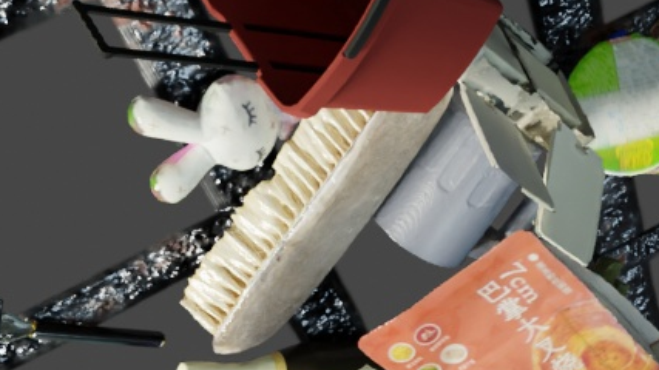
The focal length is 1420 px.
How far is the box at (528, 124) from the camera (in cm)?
90.9
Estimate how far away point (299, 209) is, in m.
0.94
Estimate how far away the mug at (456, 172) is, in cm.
101.4
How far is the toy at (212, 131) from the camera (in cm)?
90.7
